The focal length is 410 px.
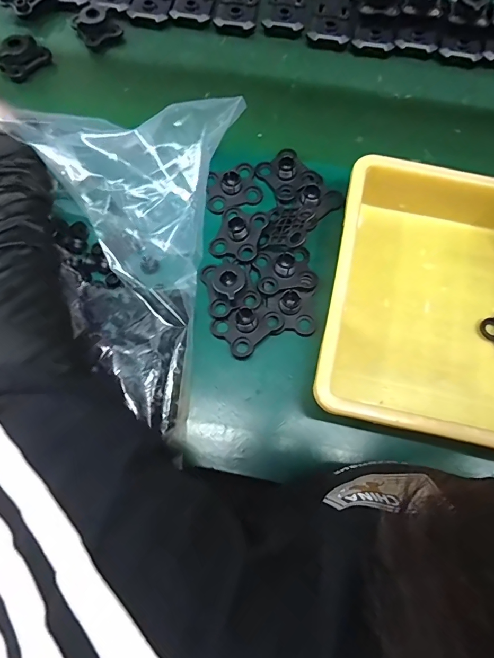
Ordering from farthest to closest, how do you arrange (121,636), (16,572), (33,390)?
(33,390) > (16,572) > (121,636)

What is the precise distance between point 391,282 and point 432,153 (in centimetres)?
17.6

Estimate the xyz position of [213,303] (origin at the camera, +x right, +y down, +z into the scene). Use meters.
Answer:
(-0.033, -0.025, 0.402)

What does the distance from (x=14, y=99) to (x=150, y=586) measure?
1.875ft

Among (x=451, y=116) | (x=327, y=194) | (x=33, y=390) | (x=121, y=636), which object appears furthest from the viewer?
(x=451, y=116)

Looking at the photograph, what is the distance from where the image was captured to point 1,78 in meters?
0.50

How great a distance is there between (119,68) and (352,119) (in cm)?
29.7

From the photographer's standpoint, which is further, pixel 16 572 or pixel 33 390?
pixel 33 390

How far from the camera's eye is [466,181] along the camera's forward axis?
1.247ft

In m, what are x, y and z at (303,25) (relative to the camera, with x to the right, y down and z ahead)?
(0.074, -0.395, 0.531)

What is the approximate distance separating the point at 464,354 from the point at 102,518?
1.172 ft

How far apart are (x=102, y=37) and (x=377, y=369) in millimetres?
526

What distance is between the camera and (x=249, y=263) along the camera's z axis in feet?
1.35

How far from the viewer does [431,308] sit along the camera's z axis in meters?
0.41

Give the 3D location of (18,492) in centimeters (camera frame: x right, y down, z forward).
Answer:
(-10.0, 7.1, 17.8)

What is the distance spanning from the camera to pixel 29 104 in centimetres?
49.6

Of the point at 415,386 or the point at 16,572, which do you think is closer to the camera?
the point at 16,572

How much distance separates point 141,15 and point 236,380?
0.49 metres

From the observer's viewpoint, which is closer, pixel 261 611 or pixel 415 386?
pixel 261 611

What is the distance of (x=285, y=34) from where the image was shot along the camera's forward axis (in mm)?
527

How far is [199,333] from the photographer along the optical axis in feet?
1.30

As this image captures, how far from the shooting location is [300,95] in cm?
49.4

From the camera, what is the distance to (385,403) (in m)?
0.37
